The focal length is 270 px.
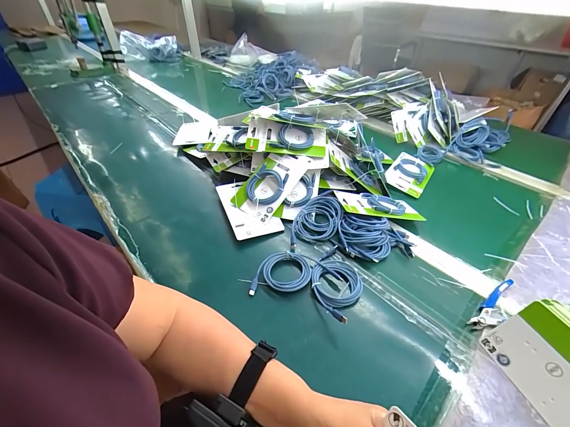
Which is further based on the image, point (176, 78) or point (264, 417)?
point (176, 78)

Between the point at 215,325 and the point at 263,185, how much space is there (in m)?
0.322

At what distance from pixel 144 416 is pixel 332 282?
0.324 metres

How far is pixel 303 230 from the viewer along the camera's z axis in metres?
0.546

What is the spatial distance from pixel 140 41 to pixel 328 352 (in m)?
1.937

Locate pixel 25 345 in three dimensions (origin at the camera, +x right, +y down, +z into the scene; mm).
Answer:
(-149, 76, 154)

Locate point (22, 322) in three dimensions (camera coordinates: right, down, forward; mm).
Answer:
(-153, 63, 155)

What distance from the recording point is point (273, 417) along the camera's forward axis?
0.279m

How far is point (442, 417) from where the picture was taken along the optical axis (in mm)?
319

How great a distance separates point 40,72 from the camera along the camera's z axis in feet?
4.629

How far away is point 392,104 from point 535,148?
1.543 feet

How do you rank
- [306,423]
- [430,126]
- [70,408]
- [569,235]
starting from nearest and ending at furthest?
[70,408] → [306,423] → [569,235] → [430,126]

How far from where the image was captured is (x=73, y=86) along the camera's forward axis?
133.5 cm

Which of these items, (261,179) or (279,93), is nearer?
(261,179)

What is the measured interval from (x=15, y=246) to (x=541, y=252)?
77.2cm

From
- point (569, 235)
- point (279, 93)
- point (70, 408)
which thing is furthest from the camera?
point (279, 93)

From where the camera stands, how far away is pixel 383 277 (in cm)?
46.7

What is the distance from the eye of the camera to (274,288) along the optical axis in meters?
0.448

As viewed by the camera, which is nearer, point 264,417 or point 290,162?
point 264,417

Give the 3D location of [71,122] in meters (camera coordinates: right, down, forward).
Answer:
(-0.802, -0.343, 1.002)

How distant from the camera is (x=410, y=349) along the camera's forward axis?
0.378m

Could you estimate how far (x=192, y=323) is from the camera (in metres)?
0.331

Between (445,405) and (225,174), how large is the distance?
0.592 metres
